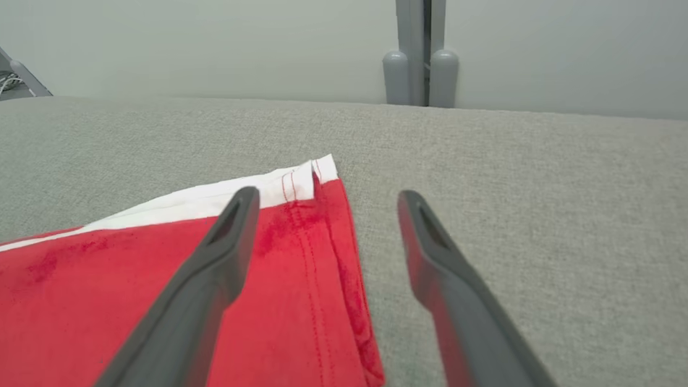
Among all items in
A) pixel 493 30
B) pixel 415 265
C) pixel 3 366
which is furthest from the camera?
pixel 493 30

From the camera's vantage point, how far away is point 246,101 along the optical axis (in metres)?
0.34

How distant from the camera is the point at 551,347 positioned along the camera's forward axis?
15.5 centimetres

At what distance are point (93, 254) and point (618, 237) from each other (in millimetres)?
288

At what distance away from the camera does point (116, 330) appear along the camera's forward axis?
0.18 meters

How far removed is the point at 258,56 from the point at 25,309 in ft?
1.63

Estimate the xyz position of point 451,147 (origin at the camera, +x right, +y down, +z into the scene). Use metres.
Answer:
(0.073, -0.032, 0.243)

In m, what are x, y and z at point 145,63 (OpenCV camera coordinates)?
(-0.400, -0.263, 0.684)

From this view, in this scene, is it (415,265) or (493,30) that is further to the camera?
(493,30)

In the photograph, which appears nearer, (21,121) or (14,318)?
(14,318)

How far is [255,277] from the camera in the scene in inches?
7.47

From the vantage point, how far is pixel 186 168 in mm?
267

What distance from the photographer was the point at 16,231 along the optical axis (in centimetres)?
25.4

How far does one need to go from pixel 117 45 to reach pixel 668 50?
2.872 ft

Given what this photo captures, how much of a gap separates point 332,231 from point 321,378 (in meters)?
0.08

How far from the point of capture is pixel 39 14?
653mm

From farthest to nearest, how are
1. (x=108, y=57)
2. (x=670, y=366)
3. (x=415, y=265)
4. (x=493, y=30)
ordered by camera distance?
(x=108, y=57), (x=493, y=30), (x=670, y=366), (x=415, y=265)

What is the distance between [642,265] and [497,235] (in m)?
0.07

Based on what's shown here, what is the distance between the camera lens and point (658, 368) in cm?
14.5

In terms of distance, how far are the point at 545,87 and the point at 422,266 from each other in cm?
51.3

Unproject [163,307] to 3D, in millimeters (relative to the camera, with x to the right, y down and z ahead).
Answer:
(-34, 22, 67)

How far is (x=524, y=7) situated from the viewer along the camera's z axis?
419mm
